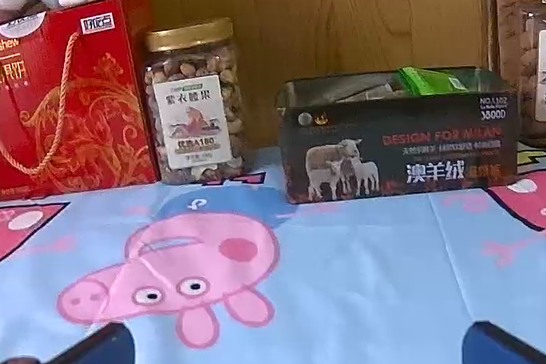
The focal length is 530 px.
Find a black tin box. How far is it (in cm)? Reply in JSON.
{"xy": [398, 151], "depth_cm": 41.0}
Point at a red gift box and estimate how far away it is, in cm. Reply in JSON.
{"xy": [60, 102], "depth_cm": 47.0}
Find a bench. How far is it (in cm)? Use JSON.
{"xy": [363, 285], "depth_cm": 32.0}
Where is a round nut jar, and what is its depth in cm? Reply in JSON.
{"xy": [195, 105], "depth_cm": 46.8}
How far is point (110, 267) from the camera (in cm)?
36.7
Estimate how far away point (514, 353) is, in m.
0.109
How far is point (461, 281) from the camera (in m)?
0.311
